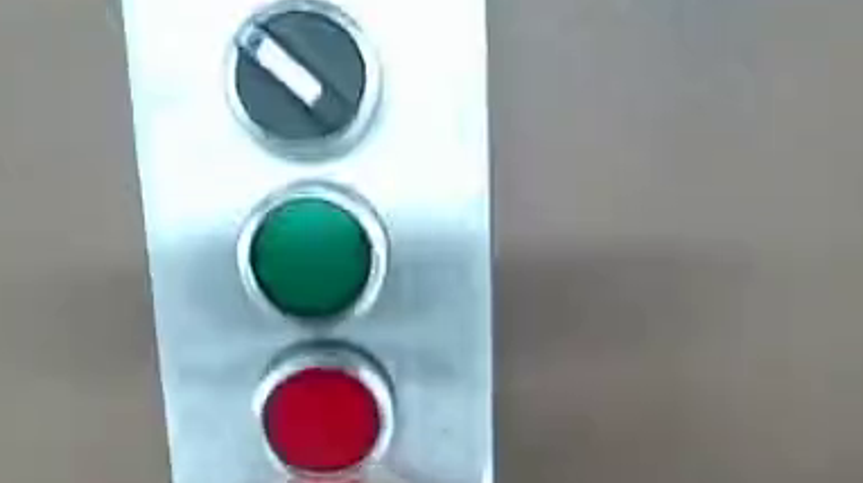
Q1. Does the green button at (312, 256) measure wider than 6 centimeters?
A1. no

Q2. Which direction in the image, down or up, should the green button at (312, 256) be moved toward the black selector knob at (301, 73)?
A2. up

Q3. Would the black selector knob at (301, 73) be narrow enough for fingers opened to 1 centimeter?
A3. no

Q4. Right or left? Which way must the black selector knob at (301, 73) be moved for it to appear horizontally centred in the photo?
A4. right

